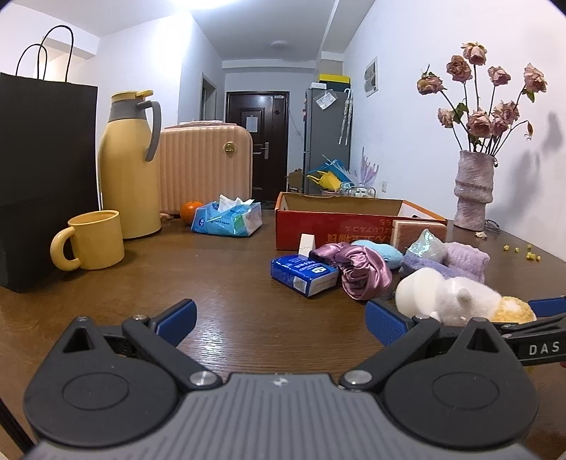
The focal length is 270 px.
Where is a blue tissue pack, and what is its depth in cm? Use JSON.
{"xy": [304, 274], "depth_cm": 30.7}
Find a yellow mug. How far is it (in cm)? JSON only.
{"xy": [92, 241], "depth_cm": 32.6}
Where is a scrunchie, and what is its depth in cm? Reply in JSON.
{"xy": [357, 271], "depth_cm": 27.7}
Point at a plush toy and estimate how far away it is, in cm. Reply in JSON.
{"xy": [456, 297], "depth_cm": 19.0}
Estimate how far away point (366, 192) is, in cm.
214.0
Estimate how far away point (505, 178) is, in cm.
67.5
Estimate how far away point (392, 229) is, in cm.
43.0
